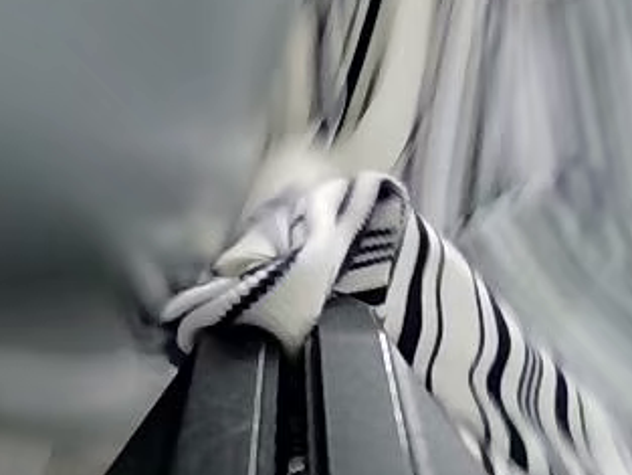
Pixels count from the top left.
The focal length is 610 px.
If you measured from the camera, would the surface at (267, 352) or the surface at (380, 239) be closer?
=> The surface at (267, 352)
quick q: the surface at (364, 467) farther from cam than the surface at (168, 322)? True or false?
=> False
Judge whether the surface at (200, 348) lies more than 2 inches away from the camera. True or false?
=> True
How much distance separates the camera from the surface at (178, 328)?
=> Around 3.1 inches
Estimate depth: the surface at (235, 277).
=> Around 3.3 inches
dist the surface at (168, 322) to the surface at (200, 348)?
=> Around 0.4 inches
